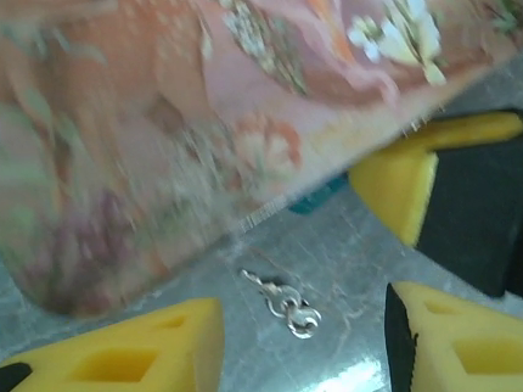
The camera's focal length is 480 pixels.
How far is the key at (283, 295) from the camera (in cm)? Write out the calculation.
Real size ≈ 1.4 cm
Edges: (269, 309), (292, 287)
Apparent size = √((292 − 269)² + (309 − 287)²) = 32 px
Distance = focal length × real size / apparent size = 480 × 1.4 / 32 = 21.0 cm
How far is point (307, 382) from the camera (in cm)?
21.3
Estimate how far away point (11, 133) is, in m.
0.101
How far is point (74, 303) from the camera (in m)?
0.103
